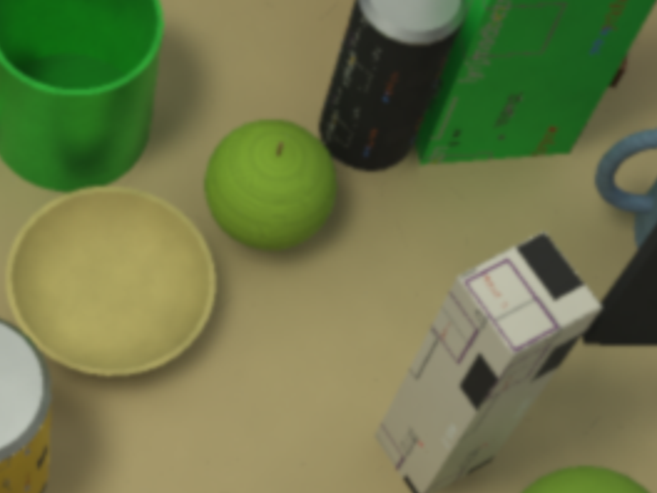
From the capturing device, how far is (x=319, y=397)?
2.884 ft

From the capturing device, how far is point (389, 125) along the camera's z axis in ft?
2.943

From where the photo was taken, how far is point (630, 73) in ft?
3.284

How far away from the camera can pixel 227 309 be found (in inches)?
35.16

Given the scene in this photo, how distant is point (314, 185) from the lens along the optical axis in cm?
87.0

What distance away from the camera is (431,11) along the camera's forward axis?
834mm

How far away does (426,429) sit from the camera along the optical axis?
810 millimetres

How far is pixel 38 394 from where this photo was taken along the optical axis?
2.421 feet
